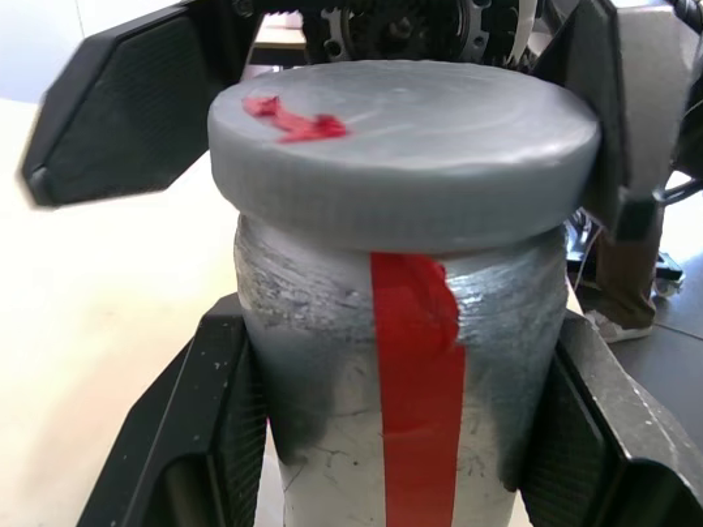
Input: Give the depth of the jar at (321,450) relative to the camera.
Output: Around 0.071 meters.
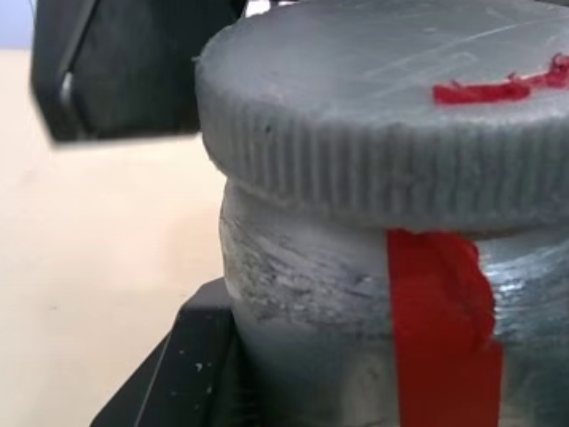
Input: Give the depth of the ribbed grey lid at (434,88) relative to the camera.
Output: Around 0.057 meters.
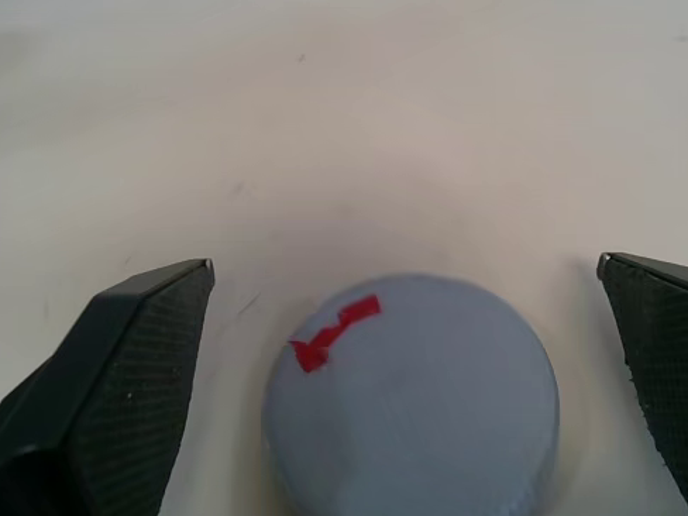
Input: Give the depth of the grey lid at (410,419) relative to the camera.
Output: Around 0.077 meters.
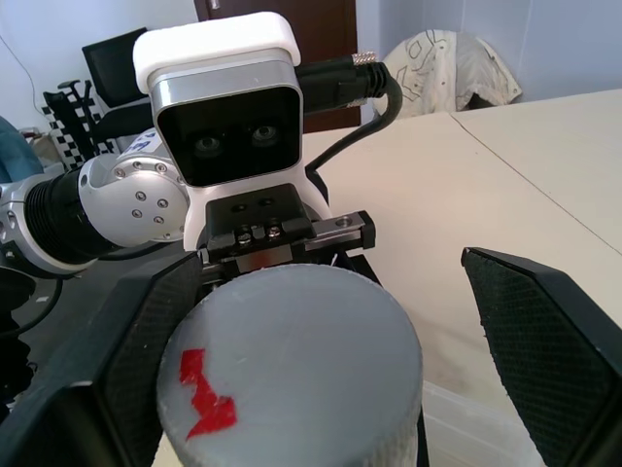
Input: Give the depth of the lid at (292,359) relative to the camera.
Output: Around 0.071 meters.
